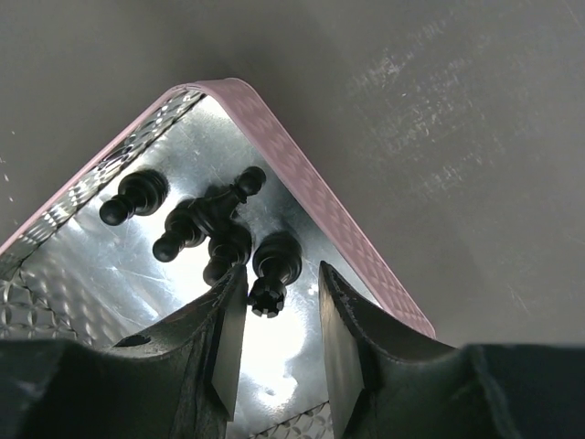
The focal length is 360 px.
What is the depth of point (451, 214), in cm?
16.5
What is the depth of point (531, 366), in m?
0.033
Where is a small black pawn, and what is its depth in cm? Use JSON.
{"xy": [143, 189], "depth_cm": 16.2}
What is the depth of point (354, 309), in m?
0.096
